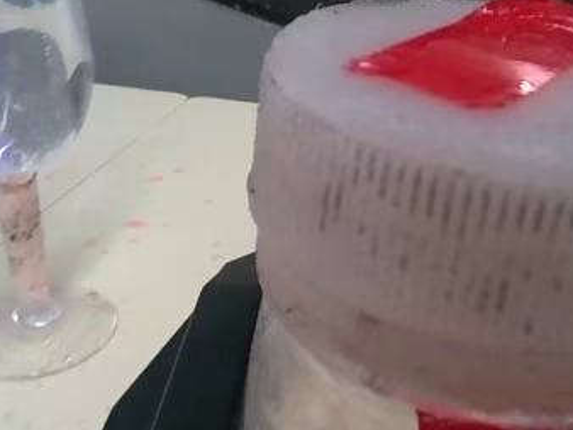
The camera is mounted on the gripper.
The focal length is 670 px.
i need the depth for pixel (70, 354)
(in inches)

Approximately 12.2 inches.

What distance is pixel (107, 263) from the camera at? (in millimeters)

Approximately 377 millimeters.

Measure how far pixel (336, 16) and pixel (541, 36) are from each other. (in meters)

Approximately 0.021 meters.

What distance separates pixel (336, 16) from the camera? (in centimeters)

Approximately 6.9 centimeters.

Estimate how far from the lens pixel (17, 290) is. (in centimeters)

Approximately 31.5 centimeters.

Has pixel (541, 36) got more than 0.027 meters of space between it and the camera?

Yep.

